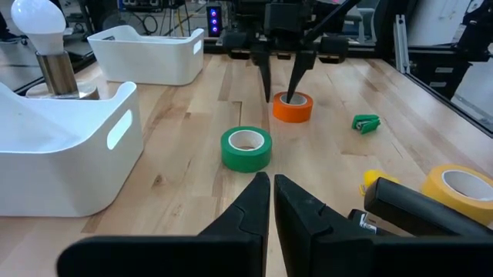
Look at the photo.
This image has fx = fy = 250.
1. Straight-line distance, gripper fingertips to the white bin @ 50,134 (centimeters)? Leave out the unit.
33.3
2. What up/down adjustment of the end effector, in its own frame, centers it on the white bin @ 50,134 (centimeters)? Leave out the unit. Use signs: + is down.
+4.3
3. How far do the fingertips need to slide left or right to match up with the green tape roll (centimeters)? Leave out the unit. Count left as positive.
+1.5
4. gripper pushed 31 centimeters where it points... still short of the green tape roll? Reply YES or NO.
NO
